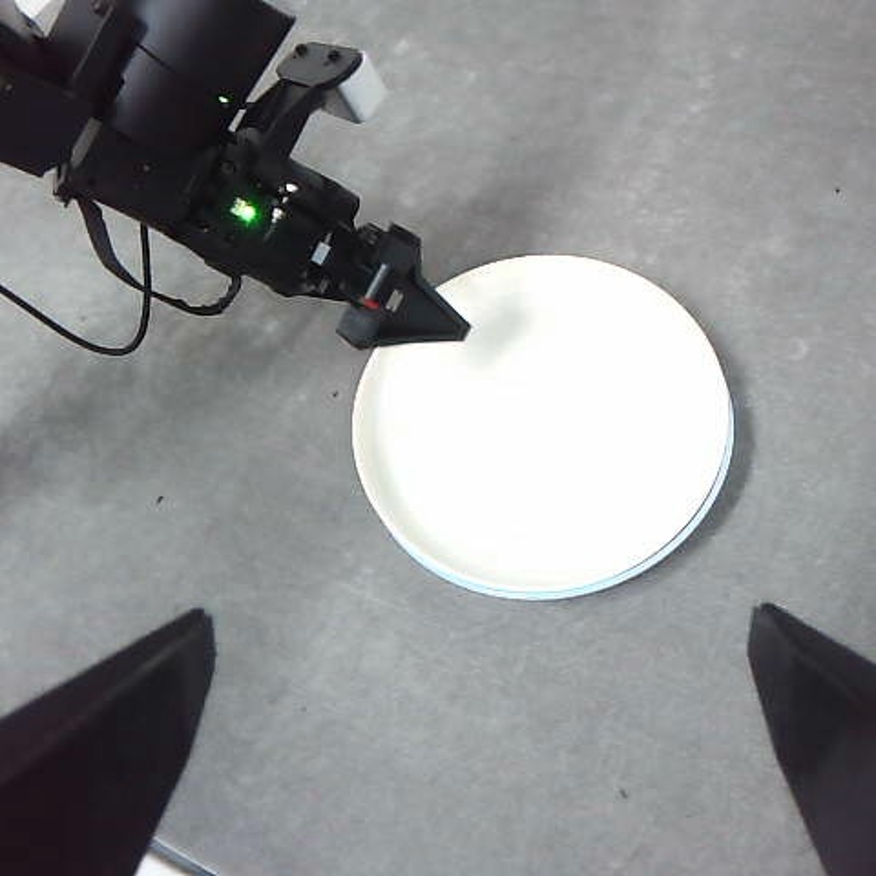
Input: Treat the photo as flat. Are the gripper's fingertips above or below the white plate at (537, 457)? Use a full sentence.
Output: In the photo, the gripper's fingertips are below the white plate at (537, 457).
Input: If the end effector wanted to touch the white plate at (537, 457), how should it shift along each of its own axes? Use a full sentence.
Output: The hand-frame displacement from the fingertips to the white plate at (537, 457) is 3.1 centimeters right, 10.4 centimeters down and 31.7 centimeters forward.
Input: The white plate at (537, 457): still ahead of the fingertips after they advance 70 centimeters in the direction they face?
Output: No.
